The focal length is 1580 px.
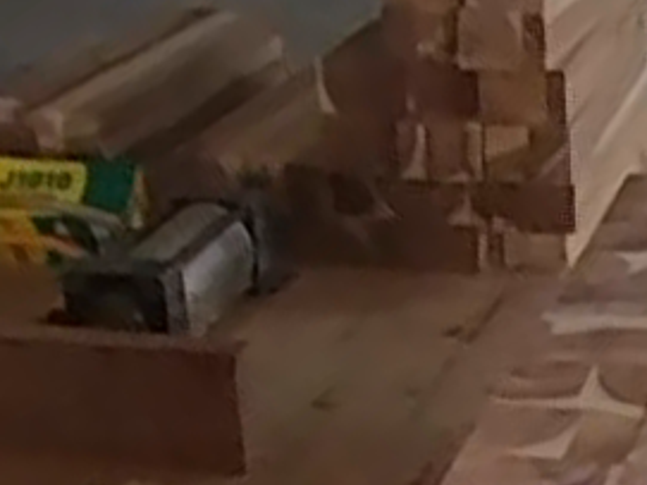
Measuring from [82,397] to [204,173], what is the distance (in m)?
0.367

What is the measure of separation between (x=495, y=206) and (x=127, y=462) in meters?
0.357

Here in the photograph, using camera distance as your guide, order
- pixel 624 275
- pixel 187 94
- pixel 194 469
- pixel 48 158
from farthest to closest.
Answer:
pixel 187 94, pixel 48 158, pixel 194 469, pixel 624 275

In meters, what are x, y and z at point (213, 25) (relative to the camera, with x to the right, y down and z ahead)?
(-0.105, -0.210, 1.551)

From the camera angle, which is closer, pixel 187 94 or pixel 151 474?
pixel 151 474

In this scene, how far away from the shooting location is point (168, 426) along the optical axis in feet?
3.054

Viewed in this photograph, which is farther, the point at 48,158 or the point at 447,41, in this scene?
the point at 48,158

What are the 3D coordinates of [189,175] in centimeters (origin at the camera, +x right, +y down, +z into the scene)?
(-10.4, -5.2, 125.5)

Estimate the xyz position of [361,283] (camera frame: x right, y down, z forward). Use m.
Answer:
(0.029, 0.030, 1.174)

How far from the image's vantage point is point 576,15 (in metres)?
1.141

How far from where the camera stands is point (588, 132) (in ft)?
3.830

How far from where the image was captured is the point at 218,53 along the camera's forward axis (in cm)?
150.6

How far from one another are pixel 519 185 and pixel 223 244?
0.216 metres

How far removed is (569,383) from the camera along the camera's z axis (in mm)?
643

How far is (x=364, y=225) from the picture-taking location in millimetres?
1203

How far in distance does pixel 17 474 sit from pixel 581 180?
460mm

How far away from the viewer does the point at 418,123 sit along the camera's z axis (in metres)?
1.167

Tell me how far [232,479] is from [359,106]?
1.253 feet

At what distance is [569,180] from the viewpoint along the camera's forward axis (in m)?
1.128

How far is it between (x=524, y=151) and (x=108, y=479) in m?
0.385

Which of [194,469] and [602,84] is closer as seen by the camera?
[194,469]

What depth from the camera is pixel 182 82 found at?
1.439 meters

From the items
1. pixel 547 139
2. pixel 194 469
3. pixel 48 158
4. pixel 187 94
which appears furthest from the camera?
pixel 187 94
